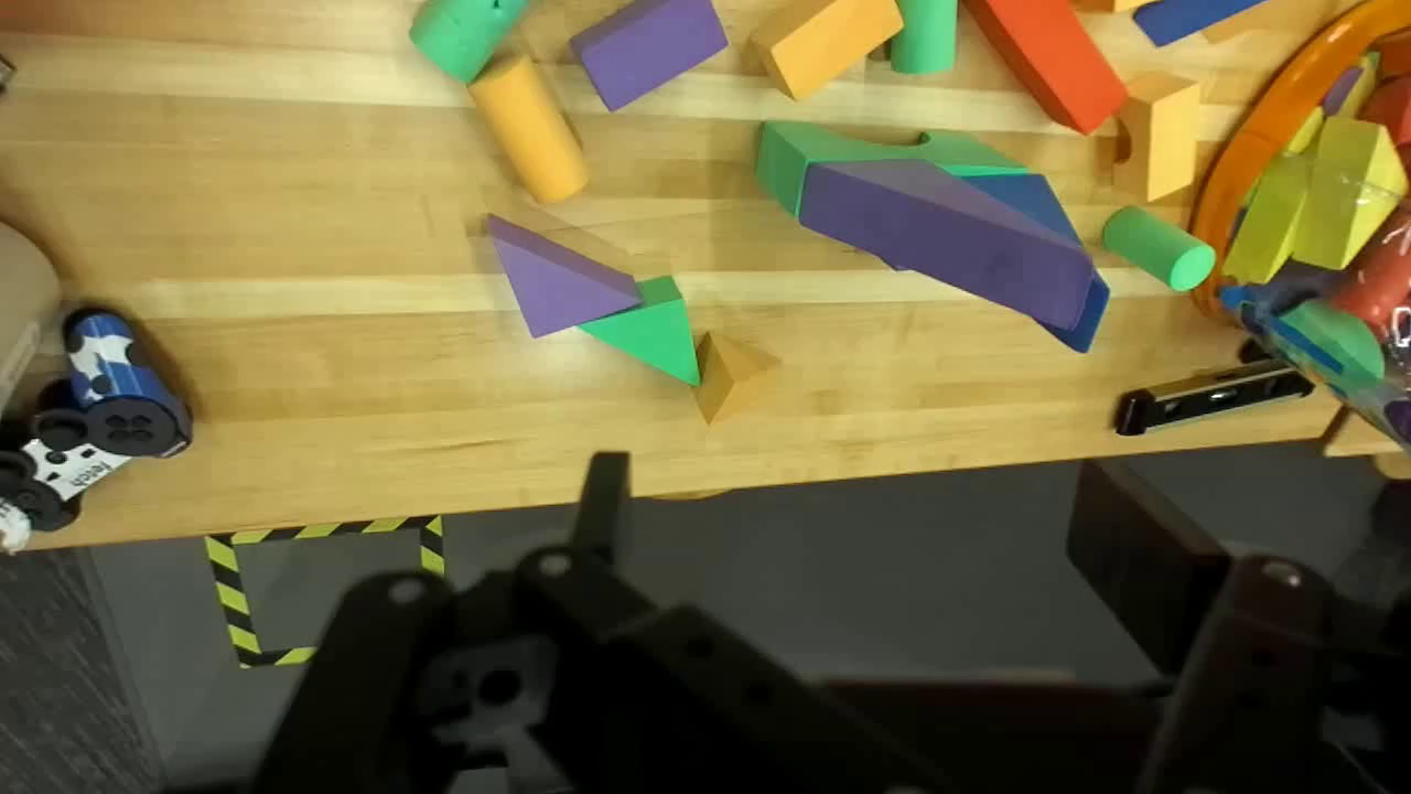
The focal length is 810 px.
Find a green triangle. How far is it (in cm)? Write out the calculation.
Position in the image: (655, 332)
Edges: (636, 359), (675, 284)
Apparent size = √((675 − 636)² + (359 − 284)²) = 85 px
True size ≈ 5.5 cm
Distance = focal length × true size / apparent size = 810 × 5.5 / 85 = 52.4 cm
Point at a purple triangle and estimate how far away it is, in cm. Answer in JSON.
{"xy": [556, 276], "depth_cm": 49.5}
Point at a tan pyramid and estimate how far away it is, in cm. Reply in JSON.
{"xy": [728, 375], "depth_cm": 53.8}
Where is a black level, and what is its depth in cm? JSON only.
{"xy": [1213, 397], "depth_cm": 74.6}
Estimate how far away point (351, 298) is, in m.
0.50
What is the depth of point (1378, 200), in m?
0.54
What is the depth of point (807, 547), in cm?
205.0
